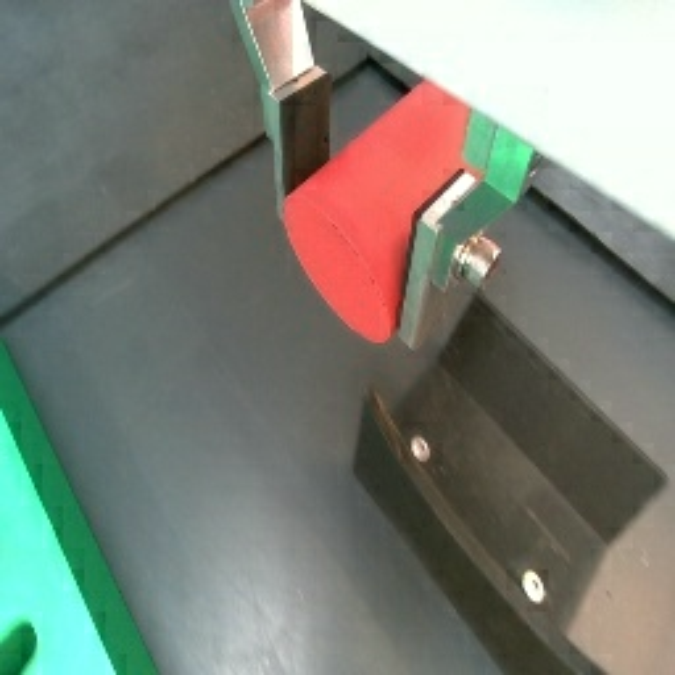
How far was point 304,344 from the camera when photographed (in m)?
0.274

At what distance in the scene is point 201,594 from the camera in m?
0.212

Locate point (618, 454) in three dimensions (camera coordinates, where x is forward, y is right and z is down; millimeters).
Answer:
(214, 151, 45)

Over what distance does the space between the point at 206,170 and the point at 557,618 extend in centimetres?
31.9

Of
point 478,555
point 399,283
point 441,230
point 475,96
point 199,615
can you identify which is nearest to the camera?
point 475,96

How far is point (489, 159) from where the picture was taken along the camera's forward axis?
0.096 meters

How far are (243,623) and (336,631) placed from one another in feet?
0.153

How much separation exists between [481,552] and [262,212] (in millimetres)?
236

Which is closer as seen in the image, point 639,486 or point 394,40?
point 394,40

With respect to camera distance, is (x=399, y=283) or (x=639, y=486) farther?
(x=639, y=486)

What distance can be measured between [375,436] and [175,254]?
0.194m

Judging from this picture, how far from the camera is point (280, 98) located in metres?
0.132

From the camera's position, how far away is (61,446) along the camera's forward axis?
24.2cm

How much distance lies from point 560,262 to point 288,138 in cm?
25.1

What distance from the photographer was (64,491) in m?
0.217

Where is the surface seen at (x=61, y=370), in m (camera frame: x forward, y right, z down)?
(0.262, -0.171, 0.014)

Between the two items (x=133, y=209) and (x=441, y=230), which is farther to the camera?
(x=133, y=209)

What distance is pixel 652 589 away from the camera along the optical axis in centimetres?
21.8

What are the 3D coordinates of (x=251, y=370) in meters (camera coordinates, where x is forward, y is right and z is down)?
(0.265, -0.050, 0.014)

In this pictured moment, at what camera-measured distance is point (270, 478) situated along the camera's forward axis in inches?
9.34

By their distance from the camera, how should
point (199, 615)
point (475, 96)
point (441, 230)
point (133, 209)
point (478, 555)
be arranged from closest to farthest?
1. point (475, 96)
2. point (441, 230)
3. point (478, 555)
4. point (199, 615)
5. point (133, 209)

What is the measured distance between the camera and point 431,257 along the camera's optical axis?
4.40 inches

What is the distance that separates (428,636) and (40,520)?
185 millimetres
